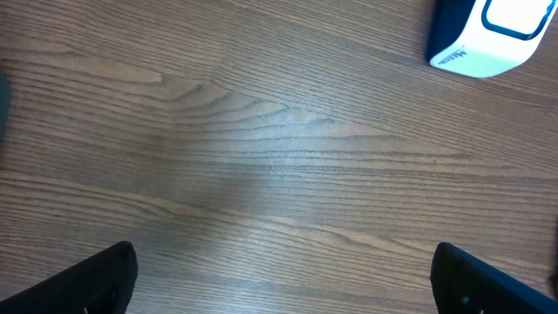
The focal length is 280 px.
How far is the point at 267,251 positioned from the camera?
30.9cm

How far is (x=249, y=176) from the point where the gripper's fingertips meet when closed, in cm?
21.0

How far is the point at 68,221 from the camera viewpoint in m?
0.271

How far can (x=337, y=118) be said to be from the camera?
31.8 cm

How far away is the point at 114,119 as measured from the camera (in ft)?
0.903

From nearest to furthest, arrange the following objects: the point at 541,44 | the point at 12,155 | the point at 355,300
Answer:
the point at 12,155
the point at 355,300
the point at 541,44

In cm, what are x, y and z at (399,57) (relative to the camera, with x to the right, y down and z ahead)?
(13.9, -11.8, 33.0)

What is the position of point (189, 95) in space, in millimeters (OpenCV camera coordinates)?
(-93, -64, 288)

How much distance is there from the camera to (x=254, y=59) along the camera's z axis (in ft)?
0.980

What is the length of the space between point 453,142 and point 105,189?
397 millimetres

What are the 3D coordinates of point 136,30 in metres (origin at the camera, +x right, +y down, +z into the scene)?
(-0.142, -0.125, 0.276)

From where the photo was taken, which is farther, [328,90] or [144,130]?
[328,90]

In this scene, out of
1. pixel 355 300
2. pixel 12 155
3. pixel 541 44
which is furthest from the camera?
pixel 541 44

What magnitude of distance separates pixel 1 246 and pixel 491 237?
0.544m

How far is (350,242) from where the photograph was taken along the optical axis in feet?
1.072

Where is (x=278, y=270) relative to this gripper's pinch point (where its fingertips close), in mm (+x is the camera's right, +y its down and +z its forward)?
(-2, 91, 217)

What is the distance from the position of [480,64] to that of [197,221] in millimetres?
355

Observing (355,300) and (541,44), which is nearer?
(355,300)

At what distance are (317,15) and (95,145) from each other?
10.49 inches

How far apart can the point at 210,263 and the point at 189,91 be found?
181mm

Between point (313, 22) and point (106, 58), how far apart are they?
0.703ft

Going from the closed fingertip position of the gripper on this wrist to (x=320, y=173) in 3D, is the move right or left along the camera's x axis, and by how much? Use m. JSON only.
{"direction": "right", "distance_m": 0.045}

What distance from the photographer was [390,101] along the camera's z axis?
1.082ft

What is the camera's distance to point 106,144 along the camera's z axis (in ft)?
0.902

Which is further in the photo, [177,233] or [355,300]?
[355,300]

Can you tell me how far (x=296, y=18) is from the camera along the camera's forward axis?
305 mm

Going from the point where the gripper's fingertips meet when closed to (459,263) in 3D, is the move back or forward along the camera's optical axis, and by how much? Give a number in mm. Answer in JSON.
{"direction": "back", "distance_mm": 18}
